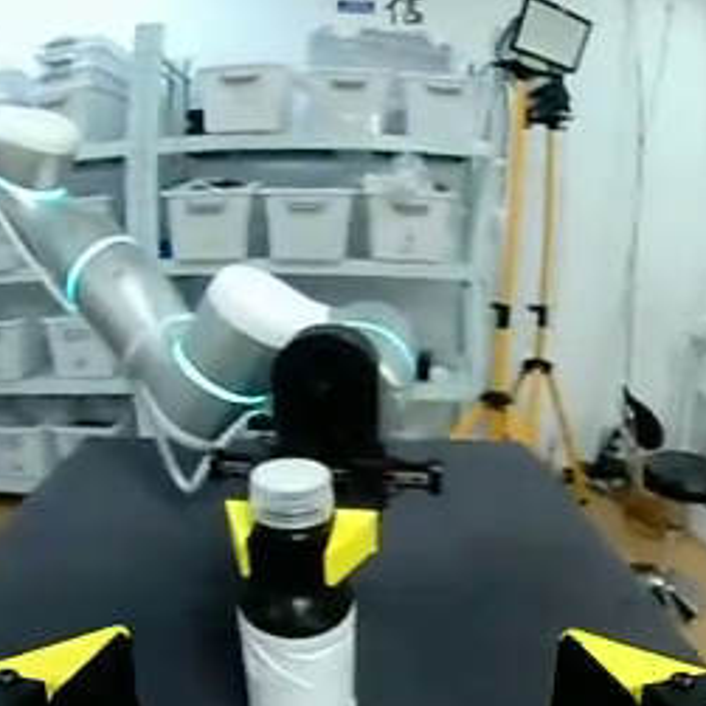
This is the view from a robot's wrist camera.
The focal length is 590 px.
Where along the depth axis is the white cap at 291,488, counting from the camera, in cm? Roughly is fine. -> Approximately 28 cm.
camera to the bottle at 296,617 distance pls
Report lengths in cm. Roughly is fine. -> Estimated at 29 cm.
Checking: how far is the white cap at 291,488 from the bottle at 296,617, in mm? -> About 68 mm apart.
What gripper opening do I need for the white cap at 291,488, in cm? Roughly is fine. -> I'd put it at 4 cm.
